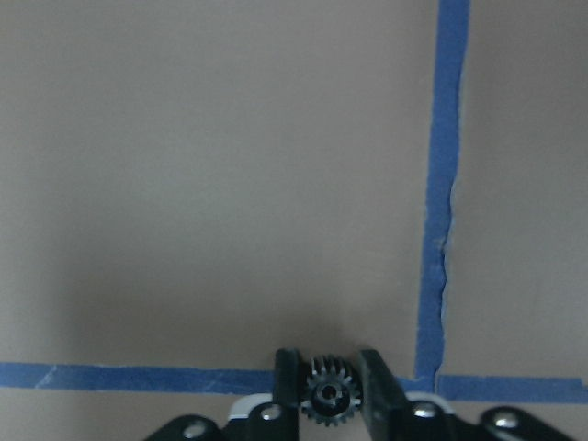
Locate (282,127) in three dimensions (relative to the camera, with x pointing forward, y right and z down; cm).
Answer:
(14.3, -0.5, -3.2)

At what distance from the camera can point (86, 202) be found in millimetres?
149

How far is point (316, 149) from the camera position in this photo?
143 mm

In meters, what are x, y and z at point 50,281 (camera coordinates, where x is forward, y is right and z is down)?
(0.154, -0.089, 0.022)

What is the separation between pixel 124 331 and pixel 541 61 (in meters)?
0.170

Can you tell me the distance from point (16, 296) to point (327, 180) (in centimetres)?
12.1

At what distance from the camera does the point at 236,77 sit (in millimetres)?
141

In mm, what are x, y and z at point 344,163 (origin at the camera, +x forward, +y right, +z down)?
(144, 16, -20)

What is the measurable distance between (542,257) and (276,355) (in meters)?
0.099

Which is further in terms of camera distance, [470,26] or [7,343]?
[7,343]

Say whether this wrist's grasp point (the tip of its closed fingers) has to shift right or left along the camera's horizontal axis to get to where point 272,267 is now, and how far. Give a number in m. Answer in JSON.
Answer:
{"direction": "left", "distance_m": 0.021}

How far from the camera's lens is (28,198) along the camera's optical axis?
150mm

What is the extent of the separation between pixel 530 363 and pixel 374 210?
0.079m

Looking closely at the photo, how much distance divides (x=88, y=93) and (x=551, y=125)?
15.4 cm

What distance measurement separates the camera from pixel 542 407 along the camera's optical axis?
0.505 feet

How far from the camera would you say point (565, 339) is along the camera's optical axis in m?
0.150

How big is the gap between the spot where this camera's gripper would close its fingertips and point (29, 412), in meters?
0.115

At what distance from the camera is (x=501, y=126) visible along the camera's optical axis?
0.140m

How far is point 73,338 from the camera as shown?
0.157m

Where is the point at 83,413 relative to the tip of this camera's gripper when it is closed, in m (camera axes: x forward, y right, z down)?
(0.001, -0.093, 0.015)

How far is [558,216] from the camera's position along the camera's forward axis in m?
0.144

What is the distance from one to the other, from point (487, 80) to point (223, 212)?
98mm
